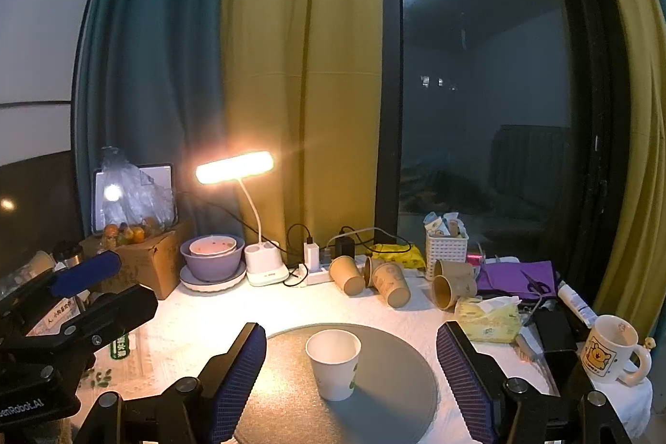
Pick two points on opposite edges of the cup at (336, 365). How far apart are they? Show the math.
Physical size ~ 5.7 cm
Edge pixels: (311, 365), (357, 365)
Apparent size = 357 - 311 = 46 px
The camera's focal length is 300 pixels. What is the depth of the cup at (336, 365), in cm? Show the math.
Distance = focal length * physical size / apparent size = 300 * 5.7 / 46 = 37.2 cm
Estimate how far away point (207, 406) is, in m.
0.065
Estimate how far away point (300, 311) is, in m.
0.594
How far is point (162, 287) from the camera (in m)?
0.570
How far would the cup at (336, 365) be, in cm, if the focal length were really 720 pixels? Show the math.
Distance = focal length * physical size / apparent size = 720 * 5.7 / 46 = 89.2 cm
